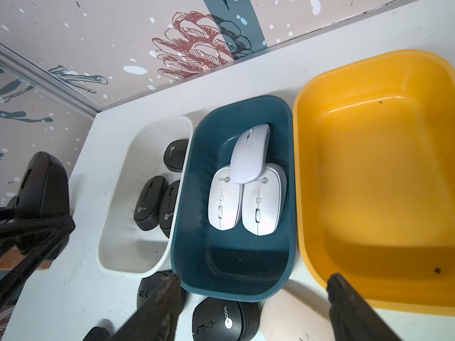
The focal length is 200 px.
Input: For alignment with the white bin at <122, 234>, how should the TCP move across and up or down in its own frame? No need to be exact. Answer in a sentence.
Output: To line the gripper up with the white bin at <122, 234> in its own frame, it should move 24 centimetres to the left and 18 centimetres down.
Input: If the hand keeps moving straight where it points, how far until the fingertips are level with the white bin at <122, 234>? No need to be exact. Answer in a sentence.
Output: In the gripper's forward direction, the gap from the tips to the white bin at <122, 234> measures 21 centimetres.
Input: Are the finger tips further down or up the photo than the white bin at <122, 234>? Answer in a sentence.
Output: The finger tips are further down in the photo.
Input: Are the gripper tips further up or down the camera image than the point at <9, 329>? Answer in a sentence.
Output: In the camera image, the gripper tips appear further up.
